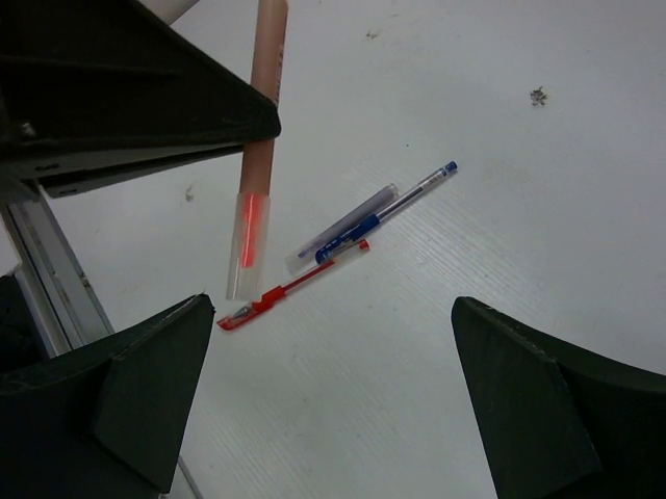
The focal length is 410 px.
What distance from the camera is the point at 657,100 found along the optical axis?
0.34 meters

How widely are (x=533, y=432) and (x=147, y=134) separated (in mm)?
125

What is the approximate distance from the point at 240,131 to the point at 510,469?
123 mm

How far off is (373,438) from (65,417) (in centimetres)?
25.4

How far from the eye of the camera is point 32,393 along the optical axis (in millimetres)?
64

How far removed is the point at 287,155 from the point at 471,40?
223 mm

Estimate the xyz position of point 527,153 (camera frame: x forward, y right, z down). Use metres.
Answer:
(0.348, 0.169, -0.081)

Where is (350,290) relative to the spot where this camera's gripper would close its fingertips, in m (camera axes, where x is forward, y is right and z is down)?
(0.191, 0.017, 0.015)

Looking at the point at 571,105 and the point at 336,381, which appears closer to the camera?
the point at 336,381

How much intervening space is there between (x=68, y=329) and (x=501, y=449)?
1.376 ft

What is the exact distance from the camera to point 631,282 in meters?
0.28

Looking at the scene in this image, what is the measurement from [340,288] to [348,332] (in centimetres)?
3.8

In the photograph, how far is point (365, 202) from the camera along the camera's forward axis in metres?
0.36

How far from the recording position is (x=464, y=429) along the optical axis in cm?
27.5

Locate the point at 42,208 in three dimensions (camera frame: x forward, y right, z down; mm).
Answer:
(477, -338, -46)

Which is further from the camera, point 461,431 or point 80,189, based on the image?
point 461,431

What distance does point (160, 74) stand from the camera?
0.397 feet

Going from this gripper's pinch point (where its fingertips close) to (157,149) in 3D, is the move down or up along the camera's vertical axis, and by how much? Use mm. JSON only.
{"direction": "up", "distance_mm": 50}

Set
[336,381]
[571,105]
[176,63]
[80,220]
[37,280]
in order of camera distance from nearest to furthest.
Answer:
[176,63], [336,381], [571,105], [37,280], [80,220]

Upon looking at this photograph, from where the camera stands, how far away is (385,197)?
363 mm

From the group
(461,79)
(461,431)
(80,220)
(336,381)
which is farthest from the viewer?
(80,220)

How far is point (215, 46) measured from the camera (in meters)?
0.53

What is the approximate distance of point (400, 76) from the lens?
0.42 metres

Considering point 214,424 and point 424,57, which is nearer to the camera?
point 214,424

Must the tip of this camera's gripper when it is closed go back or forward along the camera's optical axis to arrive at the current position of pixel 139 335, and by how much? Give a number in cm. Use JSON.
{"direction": "back", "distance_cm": 4.6}

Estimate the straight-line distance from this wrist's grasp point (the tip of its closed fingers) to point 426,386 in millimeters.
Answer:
178

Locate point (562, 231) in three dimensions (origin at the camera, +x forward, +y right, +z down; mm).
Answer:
(312, 179, -13)
